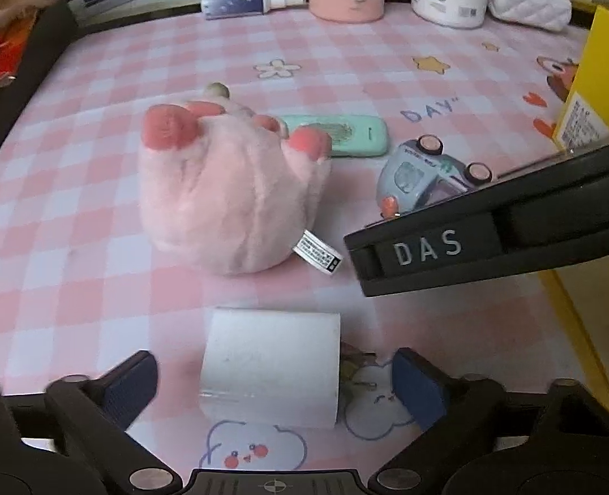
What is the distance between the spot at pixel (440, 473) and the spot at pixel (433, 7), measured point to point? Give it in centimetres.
49.5
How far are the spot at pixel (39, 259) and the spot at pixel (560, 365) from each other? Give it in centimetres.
29.2
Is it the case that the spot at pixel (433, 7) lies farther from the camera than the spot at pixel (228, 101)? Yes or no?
Yes.
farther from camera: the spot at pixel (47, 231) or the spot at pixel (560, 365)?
spot at pixel (47, 231)
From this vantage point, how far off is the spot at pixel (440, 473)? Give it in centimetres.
6.3
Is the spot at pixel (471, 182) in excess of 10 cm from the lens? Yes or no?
Yes.
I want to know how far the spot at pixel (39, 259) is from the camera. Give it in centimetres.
21.7
